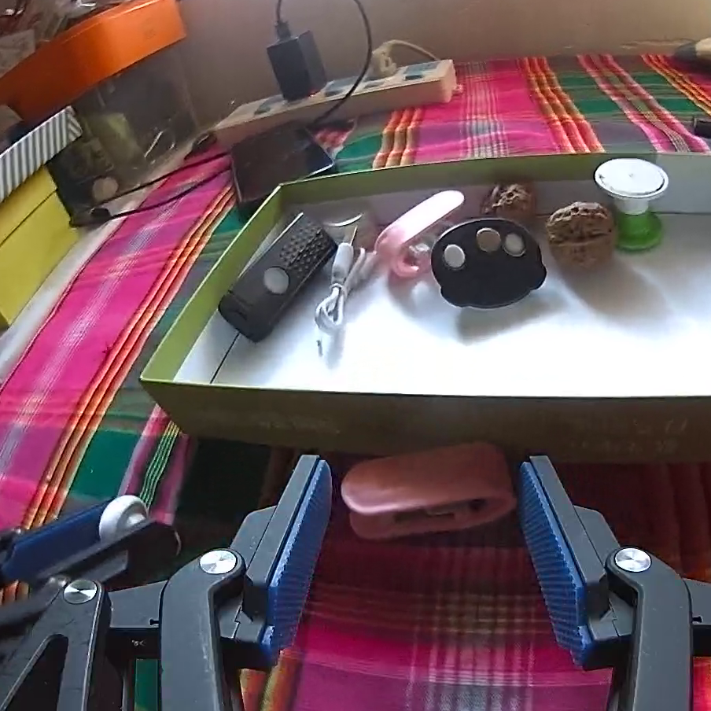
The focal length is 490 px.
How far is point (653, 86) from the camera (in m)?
0.367
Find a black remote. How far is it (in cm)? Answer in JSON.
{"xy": [280, 278], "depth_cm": 21.4}
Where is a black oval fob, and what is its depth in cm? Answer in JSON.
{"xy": [487, 263], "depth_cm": 19.5}
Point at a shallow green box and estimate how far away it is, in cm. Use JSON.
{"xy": [502, 429], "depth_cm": 13.2}
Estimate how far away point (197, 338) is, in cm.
19.3
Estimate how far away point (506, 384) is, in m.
0.171
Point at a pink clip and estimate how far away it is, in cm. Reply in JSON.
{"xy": [416, 228], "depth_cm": 21.1}
